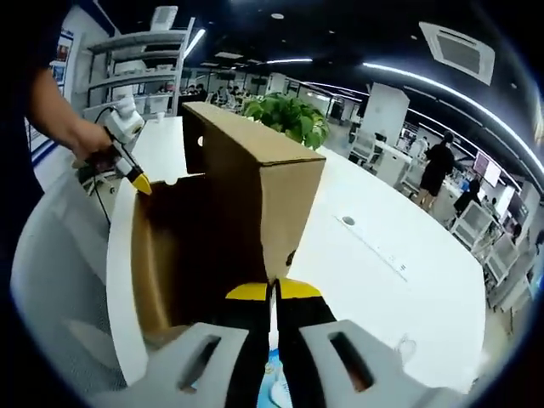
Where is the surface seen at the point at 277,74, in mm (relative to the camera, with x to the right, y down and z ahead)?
(179, -4769, 5525)

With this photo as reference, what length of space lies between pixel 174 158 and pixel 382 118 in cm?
572.9

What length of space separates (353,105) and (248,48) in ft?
13.04

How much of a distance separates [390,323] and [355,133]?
3.53 meters

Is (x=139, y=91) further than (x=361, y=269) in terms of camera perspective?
Yes

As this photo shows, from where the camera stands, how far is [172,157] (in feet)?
2.07

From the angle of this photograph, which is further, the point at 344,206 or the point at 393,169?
the point at 393,169

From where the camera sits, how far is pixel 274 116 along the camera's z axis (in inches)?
25.59

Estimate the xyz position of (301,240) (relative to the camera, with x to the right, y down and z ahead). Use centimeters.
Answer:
(6.3, 8.9, 38.9)

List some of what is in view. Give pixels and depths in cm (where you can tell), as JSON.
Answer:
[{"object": "socket strip", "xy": [374, 246], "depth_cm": 41.0}, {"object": "grey chair", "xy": [51, 280]}]

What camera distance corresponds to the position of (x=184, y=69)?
477.8 cm

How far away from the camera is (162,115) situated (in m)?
1.16

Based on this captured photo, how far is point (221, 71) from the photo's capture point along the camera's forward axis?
5351 millimetres

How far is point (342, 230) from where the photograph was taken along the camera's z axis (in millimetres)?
445

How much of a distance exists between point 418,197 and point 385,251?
8.191 ft

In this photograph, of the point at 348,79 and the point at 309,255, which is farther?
the point at 348,79

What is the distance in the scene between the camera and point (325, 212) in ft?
1.65

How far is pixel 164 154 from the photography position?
647 mm
